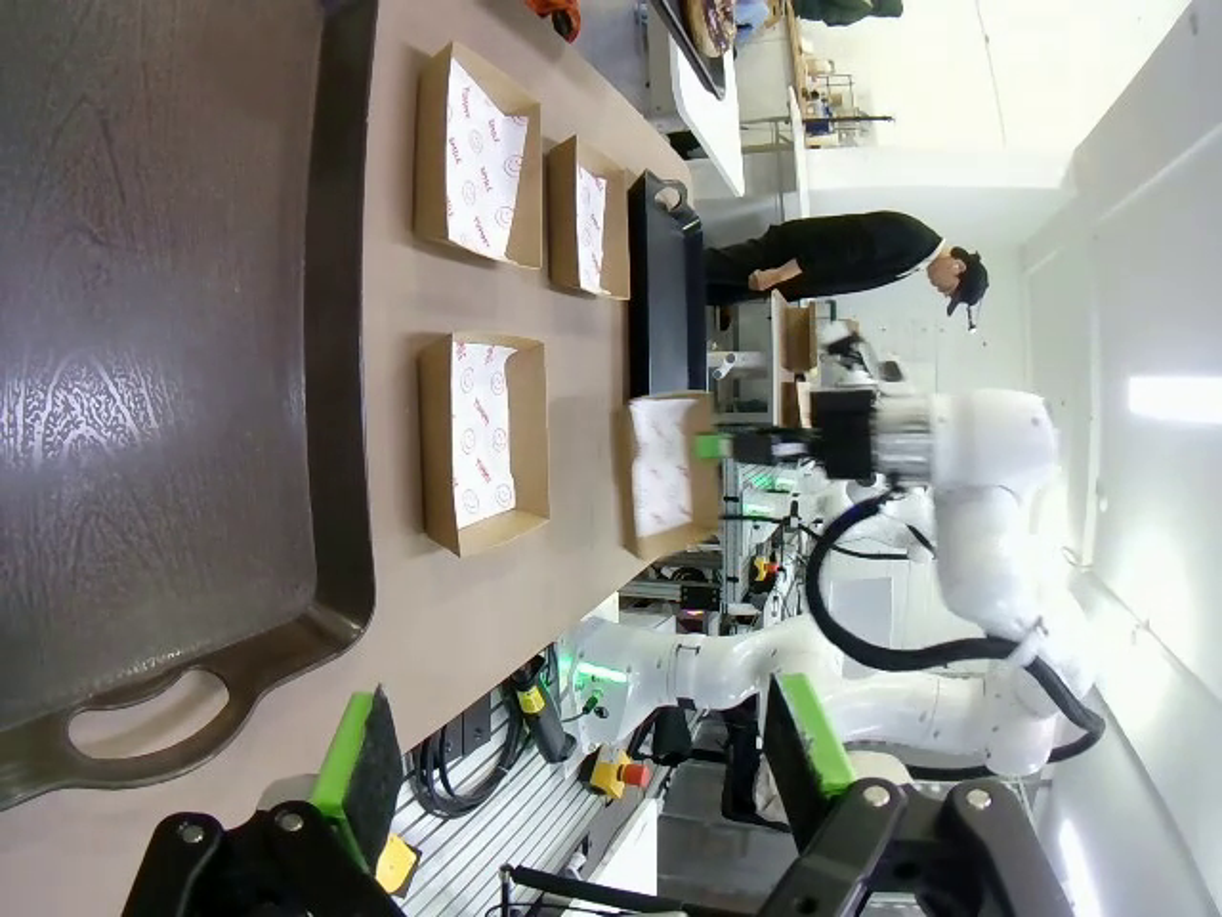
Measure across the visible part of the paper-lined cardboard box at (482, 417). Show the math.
Physical size ≈ 15.4 cm
Edge pixels: (481, 332), (486, 548)
Size in the image = √((486 − 481)² + (548 − 332)²) = 216 px
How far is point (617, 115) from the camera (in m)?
0.750
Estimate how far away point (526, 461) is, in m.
0.543
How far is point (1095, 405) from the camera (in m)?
2.907
